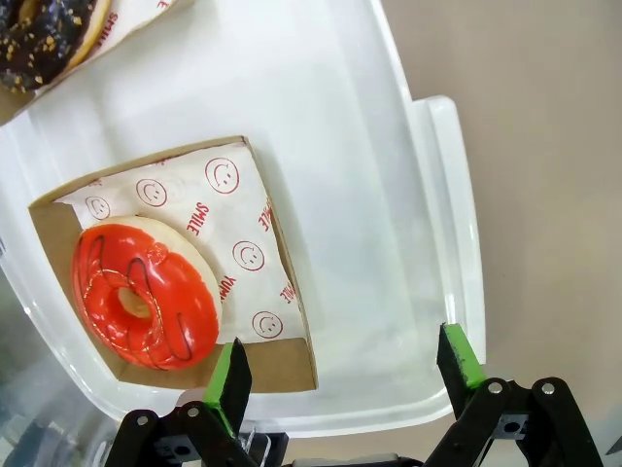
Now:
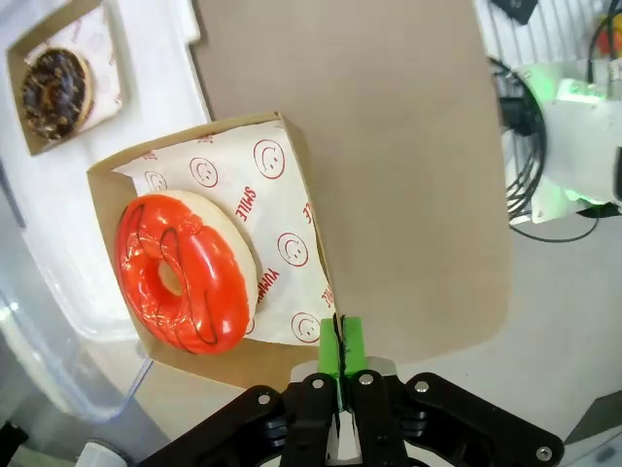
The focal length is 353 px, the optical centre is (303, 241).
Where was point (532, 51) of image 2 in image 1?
out of view
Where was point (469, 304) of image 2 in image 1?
out of view
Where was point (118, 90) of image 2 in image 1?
out of view
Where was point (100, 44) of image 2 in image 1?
out of view
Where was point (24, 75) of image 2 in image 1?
out of view
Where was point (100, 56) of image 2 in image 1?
out of view
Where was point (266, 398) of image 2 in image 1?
on the gripper
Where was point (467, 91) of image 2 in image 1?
out of view
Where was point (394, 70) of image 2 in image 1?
out of view
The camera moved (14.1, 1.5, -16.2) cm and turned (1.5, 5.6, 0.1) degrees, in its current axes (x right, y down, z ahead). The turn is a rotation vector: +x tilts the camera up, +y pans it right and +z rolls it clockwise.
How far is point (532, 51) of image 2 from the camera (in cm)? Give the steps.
In image 1: out of view, so can't triangulate
Depth ≈ 38.9 cm
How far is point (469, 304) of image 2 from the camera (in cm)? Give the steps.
In image 1: out of view, so can't triangulate
Depth ≈ 38.9 cm
